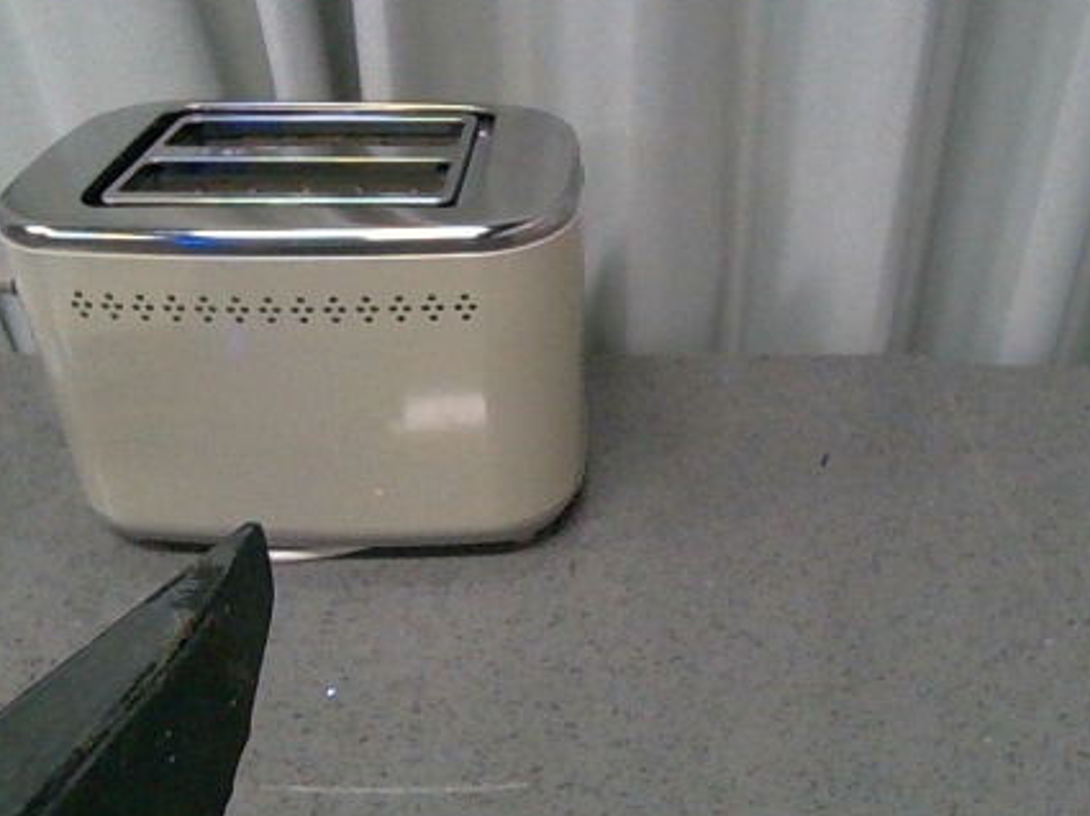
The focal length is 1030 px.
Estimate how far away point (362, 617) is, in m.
0.472
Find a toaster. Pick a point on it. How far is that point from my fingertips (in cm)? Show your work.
Where the fingertips would meet: pixel (666, 552), depth ≈ 10.0 cm
Toaster: pixel (309, 311), depth ≈ 42.2 cm
Forward = object depth - fingertip depth = 42.2 - 10.0 = 32.2 cm
Right of the fingertips ≈ -12.2 cm
Down from the fingertips ≈ -2.7 cm
Distance = √(forward² + right² + down²) = √(32.2² + (-12.2)² + (-2.7)²) = 34.5 cm
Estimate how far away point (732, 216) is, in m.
0.656
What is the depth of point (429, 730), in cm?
41.8
